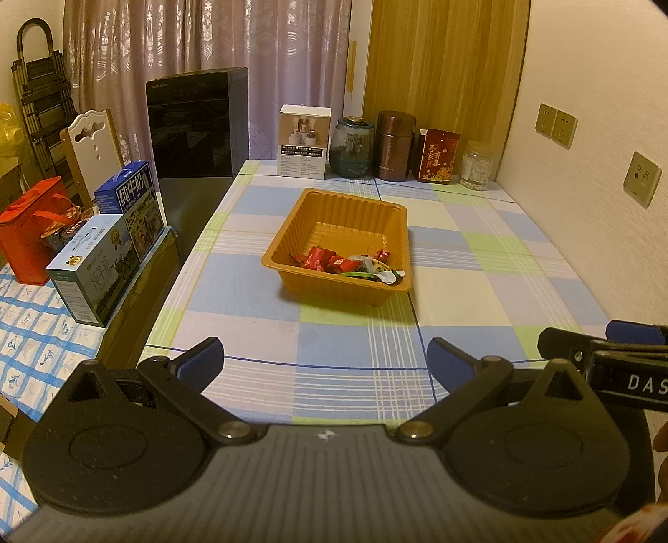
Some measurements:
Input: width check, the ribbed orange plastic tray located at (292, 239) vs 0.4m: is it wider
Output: No.
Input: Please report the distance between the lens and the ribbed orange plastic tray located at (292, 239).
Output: Looks like 52.7cm.
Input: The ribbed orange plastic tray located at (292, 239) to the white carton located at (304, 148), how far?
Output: About 36.4cm.
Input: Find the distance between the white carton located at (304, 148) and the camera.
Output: It's about 78.0cm away.
